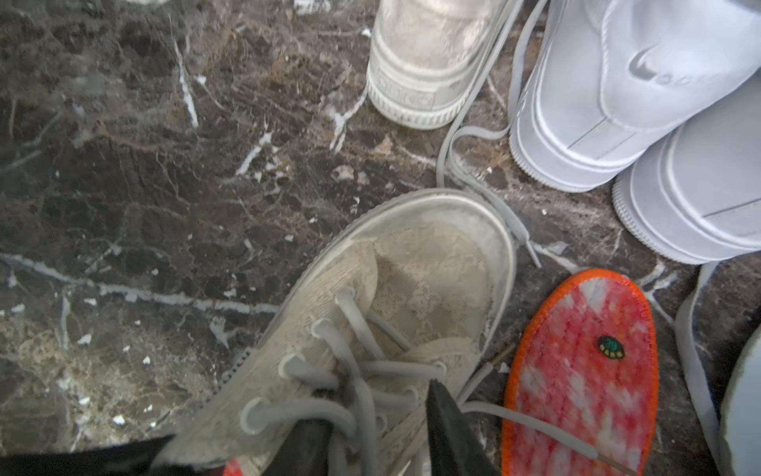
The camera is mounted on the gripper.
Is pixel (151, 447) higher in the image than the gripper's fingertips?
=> No.
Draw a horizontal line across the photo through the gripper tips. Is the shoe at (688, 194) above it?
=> Yes.
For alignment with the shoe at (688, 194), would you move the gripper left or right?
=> The answer is right.
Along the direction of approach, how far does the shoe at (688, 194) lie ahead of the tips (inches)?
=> Close to 3.0 in.
